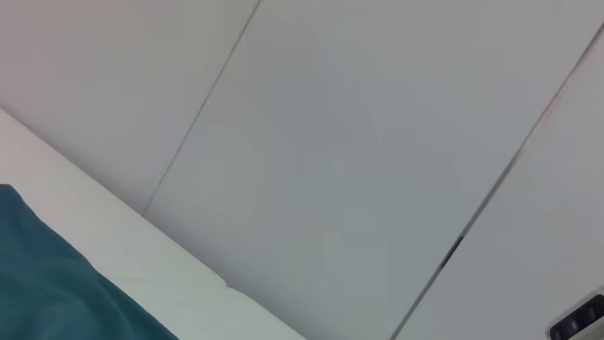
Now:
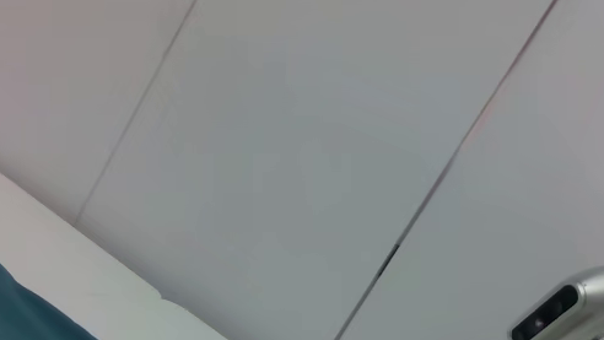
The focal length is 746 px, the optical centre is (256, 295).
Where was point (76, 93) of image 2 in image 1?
[147, 88]
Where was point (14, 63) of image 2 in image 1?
[88, 58]
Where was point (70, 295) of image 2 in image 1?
[141, 282]
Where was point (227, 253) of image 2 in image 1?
[289, 244]
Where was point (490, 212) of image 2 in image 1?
[555, 207]
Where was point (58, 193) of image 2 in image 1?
[127, 184]
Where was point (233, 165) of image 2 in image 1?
[297, 158]
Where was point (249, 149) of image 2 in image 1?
[313, 142]
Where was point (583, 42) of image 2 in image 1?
out of view
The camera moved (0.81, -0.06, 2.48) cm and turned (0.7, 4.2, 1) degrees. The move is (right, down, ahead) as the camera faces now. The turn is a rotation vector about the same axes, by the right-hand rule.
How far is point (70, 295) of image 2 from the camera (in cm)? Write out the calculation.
Same point in image 1: (141, 282)
Lens distortion: small
Without the rotation = (141, 282) rotated by (-0.7, -4.2, -1) degrees = (84, 294)
Disparity in x = 84 − 70 = 14 px
Pixels from centre = 84 − 256 = -172 px
Depth = (focal length × move right − pixels from centre × move ahead) ÷ disparity = (746 × 0.81 − (-172) × 2.48) ÷ 14 = (604.26 − (-426.56)) ÷ 14 = 1030.82 ÷ 14 = 73.6 cm
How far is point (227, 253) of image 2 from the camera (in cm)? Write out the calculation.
Same point in image 1: (289, 244)
Lens distortion: small
Without the rotation = (289, 244) rotated by (-0.7, -4.2, -1) degrees = (233, 253)
Disparity in x = 233 − 227 = 6 px, too small to triangulate
Estimated depth ≈ 93.5 cm
